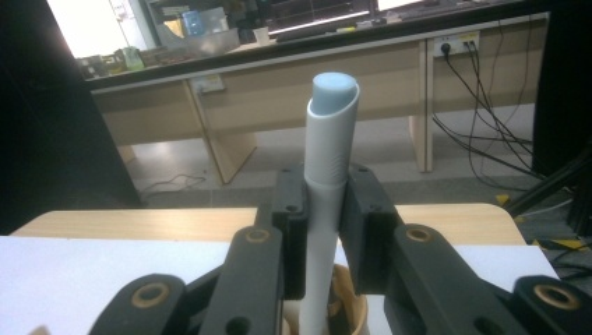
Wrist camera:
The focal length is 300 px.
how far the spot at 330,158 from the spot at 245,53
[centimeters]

Around 137.4 centimeters.

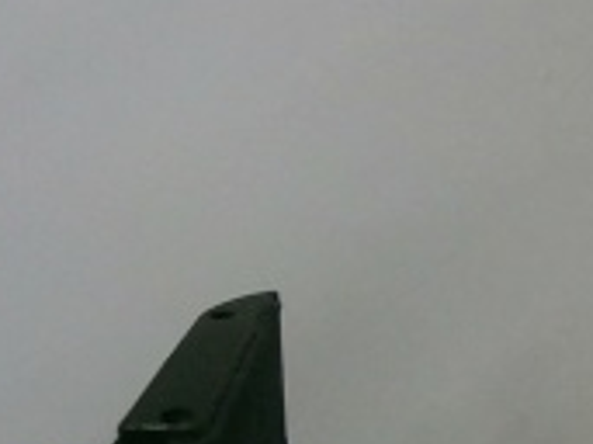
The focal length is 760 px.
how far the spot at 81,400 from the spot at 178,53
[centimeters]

Around 12.9 centimeters.

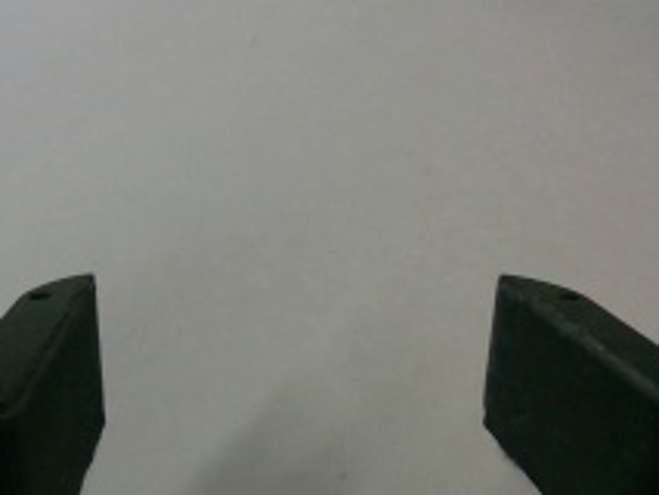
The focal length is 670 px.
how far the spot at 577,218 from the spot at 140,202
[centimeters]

Around 11.7 centimeters.

